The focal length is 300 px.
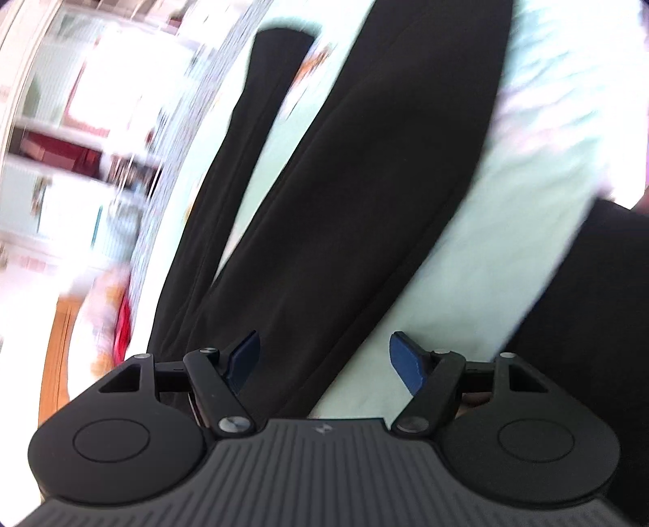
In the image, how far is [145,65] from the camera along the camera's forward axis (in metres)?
1.615

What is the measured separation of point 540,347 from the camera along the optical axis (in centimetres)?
10.8

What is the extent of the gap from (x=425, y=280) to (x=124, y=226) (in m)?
2.795

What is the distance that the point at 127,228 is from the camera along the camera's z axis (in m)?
2.247

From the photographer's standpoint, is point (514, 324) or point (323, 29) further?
point (323, 29)

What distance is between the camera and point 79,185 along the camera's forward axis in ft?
5.952

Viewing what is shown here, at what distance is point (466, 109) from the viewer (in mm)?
156

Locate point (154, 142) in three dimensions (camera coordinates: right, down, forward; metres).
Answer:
(-1.391, -0.985, 2.001)

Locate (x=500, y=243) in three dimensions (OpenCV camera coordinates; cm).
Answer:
(8.7, -1.1, 13.3)

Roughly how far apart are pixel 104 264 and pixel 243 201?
8.994ft

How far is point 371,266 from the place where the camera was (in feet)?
0.597

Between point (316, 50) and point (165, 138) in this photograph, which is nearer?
point (316, 50)

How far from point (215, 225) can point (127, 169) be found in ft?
7.847

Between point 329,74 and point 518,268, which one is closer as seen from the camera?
point 518,268

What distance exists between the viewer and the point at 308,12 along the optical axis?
0.437 metres

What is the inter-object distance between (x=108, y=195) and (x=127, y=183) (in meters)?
0.207

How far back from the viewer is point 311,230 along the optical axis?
23.2 centimetres
